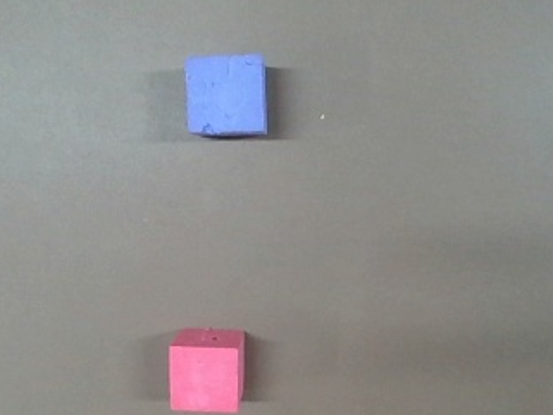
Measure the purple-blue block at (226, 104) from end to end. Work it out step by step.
Physical size ≈ 6.1 cm
Opposite edges: (226, 55), (226, 135)
Size in the image = 135 − 55 = 80 px
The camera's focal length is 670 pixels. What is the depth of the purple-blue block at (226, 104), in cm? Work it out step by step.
Distance from the camera = focal length × physical size ÷ size in the image = 670 × 6.1 ÷ 80 = 51.1 cm
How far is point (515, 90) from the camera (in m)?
0.573
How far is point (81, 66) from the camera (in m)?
0.582
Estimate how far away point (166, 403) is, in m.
0.644
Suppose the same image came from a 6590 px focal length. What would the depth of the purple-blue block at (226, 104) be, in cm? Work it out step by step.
Distance from the camera = focal length × physical size ÷ size in the image = 6590 × 6.1 ÷ 80 = 502.5 cm
